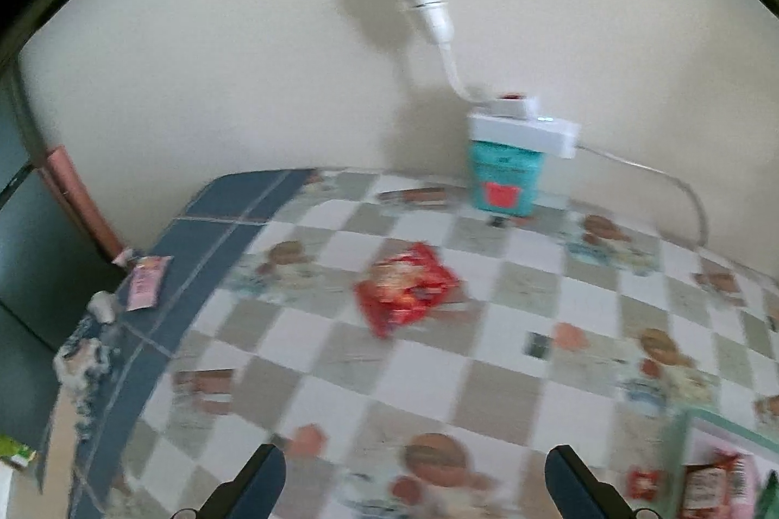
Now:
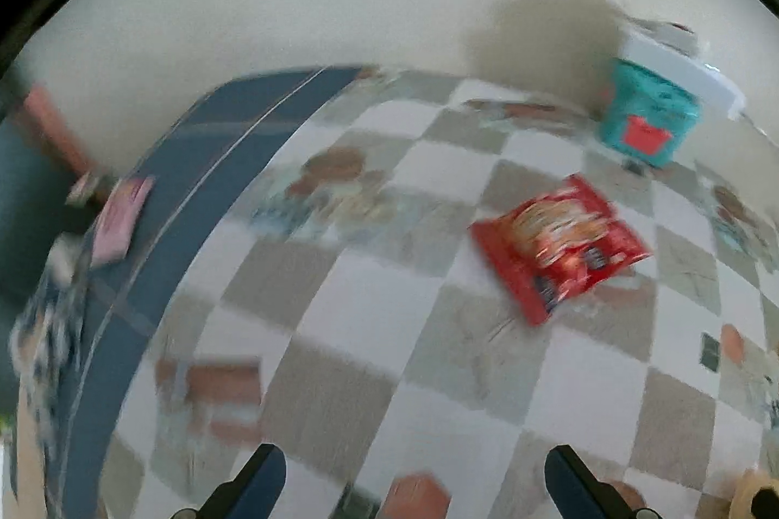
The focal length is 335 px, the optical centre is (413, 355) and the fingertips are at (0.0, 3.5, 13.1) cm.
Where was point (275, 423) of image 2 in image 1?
[238, 402]
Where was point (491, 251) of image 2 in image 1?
[364, 298]
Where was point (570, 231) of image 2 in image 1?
[398, 279]
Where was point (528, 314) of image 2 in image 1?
[378, 332]
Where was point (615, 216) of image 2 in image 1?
[439, 264]
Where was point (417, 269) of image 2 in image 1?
[324, 313]
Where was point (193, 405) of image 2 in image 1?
[193, 396]
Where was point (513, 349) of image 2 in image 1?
[370, 354]
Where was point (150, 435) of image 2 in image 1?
[164, 415]
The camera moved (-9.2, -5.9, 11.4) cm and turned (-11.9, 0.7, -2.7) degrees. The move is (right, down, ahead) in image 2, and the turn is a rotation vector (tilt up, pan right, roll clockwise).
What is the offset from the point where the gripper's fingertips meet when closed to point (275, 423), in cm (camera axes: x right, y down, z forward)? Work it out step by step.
In image 1: (238, 402)
Lens distortion: large, but it has little effect on this depth
Corrected for the turn = (238, 402) rotated by (11.9, -0.7, 2.7) degrees = (233, 324)
Parallax in y = 324 - 423 = -99 px
Pixels from centre = 324 - 355 = -31 px
Depth = (focal length * move down - pixels from centre * move ahead) / parallax = (335 * (-5.9) - (-31) * 11.4) / (-99) = (-1976.5 - (-353.4)) / (-99) = -1623.1 / (-99) = 16.4 cm
Right of the camera ≈ -7.3 cm
Down from the camera ≈ 3.6 cm
Offset = (right, down, depth) - fingertips = (-7.3, 3.6, 16.4) - (0.0, 3.5, 13.1) = (-7.3, 0.1, 3.3) cm
Between the fingers? no
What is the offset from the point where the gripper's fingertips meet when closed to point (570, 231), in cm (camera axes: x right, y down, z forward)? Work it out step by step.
In image 1: (398, 279)
Lens distortion: too large to triangulate
Depth by eye ≈ 15.1 cm
Right of the camera ≈ 8.2 cm
Down from the camera ≈ -6.4 cm
Offset = (right, down, depth) - fingertips = (8.2, -6.4, 15.1) - (0.0, 3.5, 13.1) = (8.2, -9.9, 2.0) cm
Between the fingers? no
